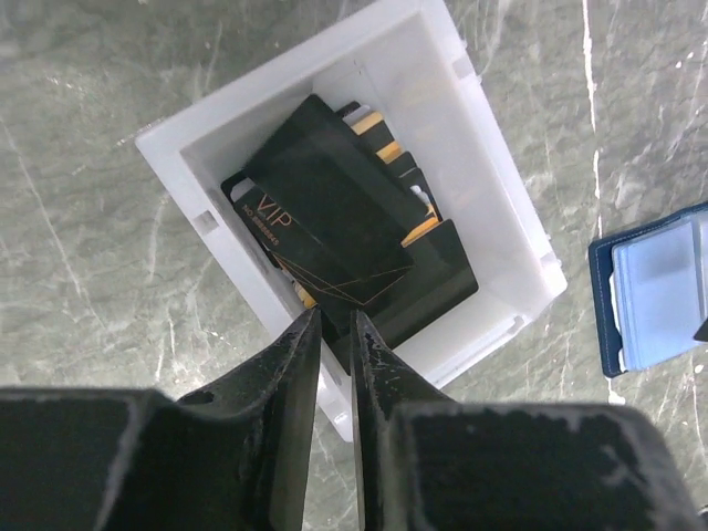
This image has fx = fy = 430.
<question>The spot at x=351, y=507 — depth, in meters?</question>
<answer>0.281 m or so.</answer>
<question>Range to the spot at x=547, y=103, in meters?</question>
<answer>Roughly 0.261 m.</answer>
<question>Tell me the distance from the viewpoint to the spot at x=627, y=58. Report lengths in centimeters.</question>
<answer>I'd say 26.9 cm.</answer>
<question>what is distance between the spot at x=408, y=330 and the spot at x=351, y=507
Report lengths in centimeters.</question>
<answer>The distance is about 12.7 cm.</answer>
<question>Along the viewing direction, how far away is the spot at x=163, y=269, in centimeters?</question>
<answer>Somewhere near 22.4 cm.</answer>
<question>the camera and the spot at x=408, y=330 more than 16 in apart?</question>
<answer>No.</answer>
